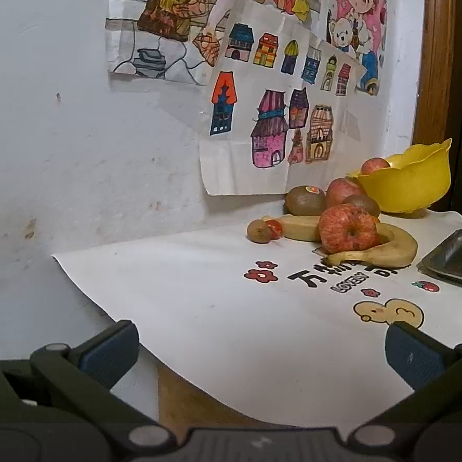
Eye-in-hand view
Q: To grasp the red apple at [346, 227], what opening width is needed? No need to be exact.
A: 7 cm
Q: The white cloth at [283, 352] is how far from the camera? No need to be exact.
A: 25 cm
